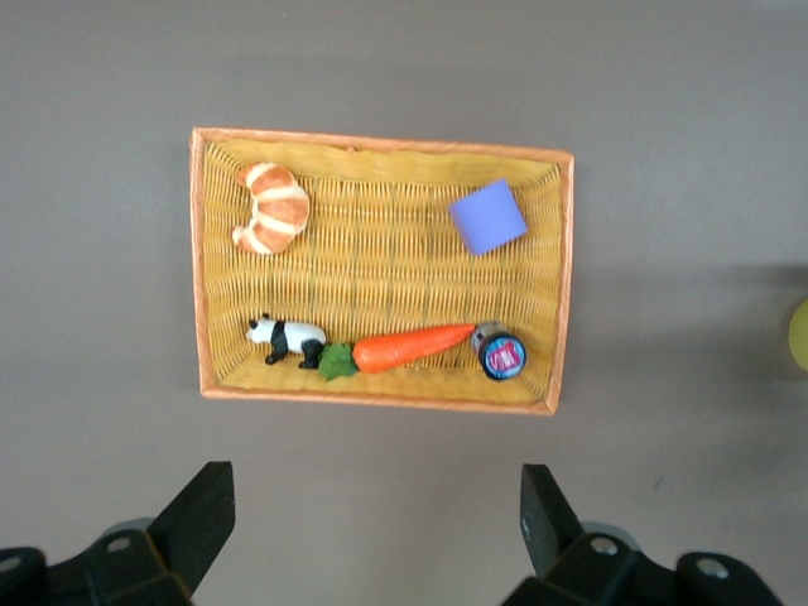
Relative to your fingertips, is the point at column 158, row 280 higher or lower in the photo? The point at column 158, row 280 is higher in the photo.
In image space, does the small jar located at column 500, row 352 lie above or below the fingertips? The small jar located at column 500, row 352 appears above the fingertips in the 2D image.
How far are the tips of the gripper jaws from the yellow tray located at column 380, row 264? Around 43.0 centimeters, I'd say.
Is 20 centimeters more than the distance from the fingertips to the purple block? no
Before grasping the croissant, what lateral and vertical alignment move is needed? Shift 12.7 centimeters left and 12.4 centimeters up.
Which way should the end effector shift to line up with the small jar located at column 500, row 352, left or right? Right for the small jar located at column 500, row 352.
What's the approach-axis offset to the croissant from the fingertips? 36.7 centimeters ahead.
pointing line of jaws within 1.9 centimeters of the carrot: no
